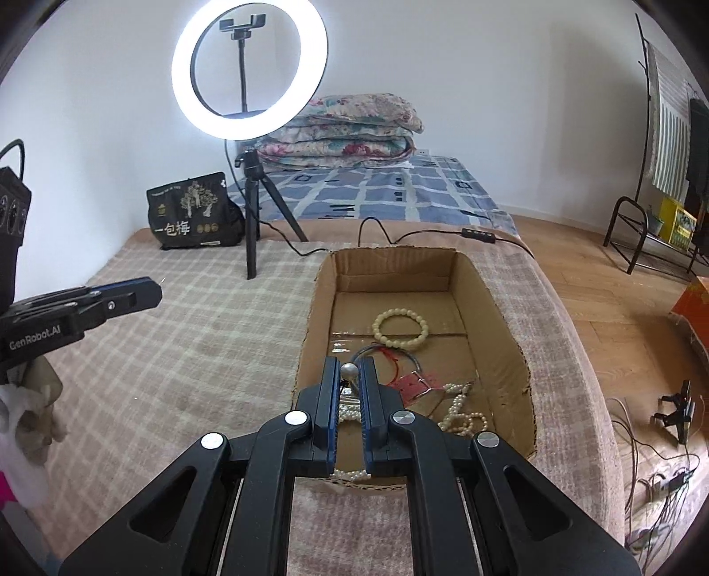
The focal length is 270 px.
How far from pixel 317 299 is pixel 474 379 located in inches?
6.91

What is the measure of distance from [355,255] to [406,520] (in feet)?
0.931

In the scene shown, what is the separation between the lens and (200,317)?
337 mm

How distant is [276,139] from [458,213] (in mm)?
823

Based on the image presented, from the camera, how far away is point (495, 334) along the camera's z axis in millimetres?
227

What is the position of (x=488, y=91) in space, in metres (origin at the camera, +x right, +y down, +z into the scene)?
(0.762, -1.108, 1.030)

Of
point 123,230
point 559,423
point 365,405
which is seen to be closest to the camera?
point 365,405

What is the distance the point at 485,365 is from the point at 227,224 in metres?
0.480

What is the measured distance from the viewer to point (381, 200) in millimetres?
712

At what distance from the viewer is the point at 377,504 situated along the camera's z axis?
15.8 cm

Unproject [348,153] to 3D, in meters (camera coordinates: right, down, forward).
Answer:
(0.001, -0.573, 1.008)

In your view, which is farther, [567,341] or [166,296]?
[166,296]

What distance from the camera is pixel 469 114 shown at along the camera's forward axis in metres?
1.152

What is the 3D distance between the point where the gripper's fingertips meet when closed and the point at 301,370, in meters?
0.077

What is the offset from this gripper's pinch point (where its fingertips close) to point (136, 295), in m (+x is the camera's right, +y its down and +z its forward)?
(-0.133, -0.036, 0.003)

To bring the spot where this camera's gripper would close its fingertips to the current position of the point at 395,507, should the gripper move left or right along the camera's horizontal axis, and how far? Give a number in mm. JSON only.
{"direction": "right", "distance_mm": 34}

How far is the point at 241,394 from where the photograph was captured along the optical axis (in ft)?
0.794

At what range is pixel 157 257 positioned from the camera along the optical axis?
49.4 centimetres

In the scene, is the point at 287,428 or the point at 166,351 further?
the point at 166,351

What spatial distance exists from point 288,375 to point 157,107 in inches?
35.17

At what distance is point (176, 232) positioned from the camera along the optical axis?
1.606 ft

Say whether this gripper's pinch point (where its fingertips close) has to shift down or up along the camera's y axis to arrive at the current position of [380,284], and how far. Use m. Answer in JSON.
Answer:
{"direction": "up", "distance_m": 0.049}

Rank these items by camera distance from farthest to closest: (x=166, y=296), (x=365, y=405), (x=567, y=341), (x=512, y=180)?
1. (x=512, y=180)
2. (x=166, y=296)
3. (x=567, y=341)
4. (x=365, y=405)

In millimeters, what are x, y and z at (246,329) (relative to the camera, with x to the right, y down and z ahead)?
(-124, 43, 314)

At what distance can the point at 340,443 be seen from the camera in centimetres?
19.7

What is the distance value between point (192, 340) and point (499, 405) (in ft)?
1.140
